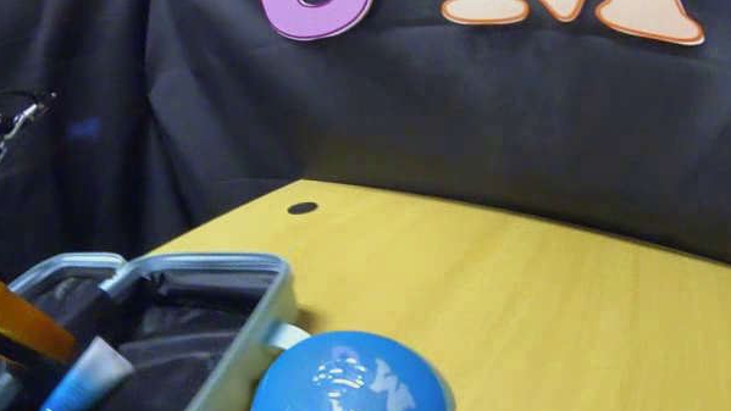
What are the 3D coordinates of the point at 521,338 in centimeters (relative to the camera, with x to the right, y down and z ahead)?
(15.3, 13.9, 33.7)

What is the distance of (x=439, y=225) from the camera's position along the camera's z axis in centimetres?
60.7

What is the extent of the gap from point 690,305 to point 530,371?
0.262 metres

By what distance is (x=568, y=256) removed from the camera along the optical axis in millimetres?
480

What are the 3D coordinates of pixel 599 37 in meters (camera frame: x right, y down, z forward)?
(0.318, -0.296, 0.435)

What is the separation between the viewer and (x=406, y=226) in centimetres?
61.4

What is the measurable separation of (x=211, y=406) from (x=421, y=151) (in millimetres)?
561

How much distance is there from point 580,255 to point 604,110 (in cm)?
24.3

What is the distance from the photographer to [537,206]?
0.600 meters

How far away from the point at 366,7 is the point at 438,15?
0.401 ft

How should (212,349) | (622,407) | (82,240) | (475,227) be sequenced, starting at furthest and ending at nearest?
(82,240) > (475,227) > (212,349) > (622,407)

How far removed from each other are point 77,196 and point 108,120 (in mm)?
243

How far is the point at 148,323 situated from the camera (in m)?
0.396

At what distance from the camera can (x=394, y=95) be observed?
651 mm

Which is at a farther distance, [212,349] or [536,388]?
[212,349]

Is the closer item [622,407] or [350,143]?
[622,407]

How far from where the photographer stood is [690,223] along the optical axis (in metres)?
0.449

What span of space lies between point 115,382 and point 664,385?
52.3 centimetres

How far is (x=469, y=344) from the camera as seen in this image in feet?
1.111

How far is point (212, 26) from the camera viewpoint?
31.02 inches

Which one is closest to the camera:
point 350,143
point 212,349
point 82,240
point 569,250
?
point 212,349

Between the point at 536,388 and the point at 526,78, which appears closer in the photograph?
the point at 536,388

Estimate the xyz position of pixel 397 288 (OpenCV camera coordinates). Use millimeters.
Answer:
(37, 108, 446)
